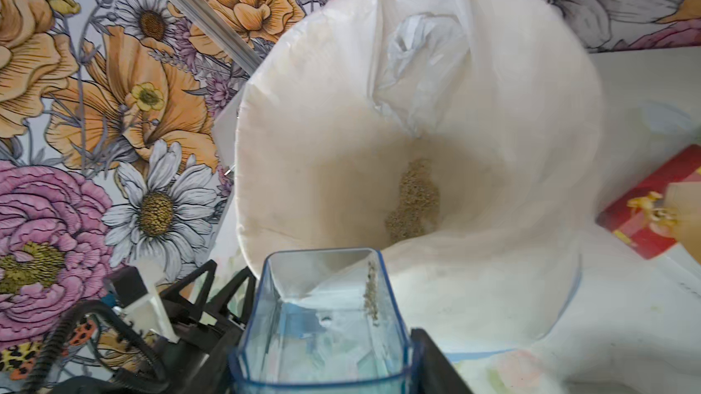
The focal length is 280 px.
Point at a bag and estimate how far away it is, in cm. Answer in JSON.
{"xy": [435, 69], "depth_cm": 27.0}
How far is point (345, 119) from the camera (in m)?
0.351
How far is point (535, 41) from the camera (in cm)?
15.9
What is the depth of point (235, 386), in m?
0.077
